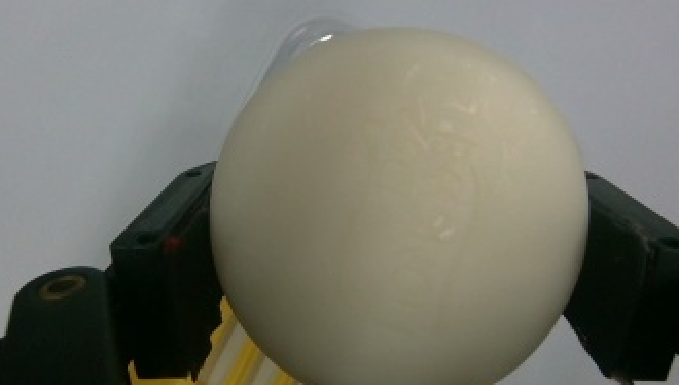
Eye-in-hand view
[INFO] point-to-point distance the point at x=466, y=274–the cream-white egg near x=398, y=213: 1.4 centimeters
[INFO] camera range to the cream-white egg near x=398, y=213: 6.8 centimeters
[INFO] the point at x=7, y=301 depth value: 21.1 centimeters
[INFO] camera range to the point at x=202, y=243: 7.9 centimeters
[INFO] spatial distance the point at x=147, y=342 to the point at x=322, y=215: 3.5 centimeters
